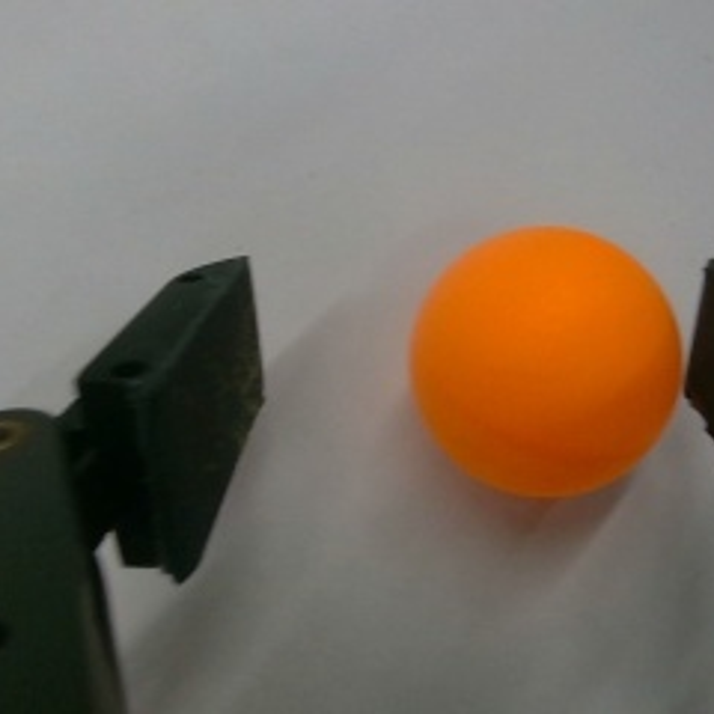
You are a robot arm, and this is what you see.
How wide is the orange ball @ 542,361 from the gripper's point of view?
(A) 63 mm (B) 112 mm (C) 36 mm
(C) 36 mm

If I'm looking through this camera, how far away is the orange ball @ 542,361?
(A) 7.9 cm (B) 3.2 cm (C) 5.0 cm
(A) 7.9 cm

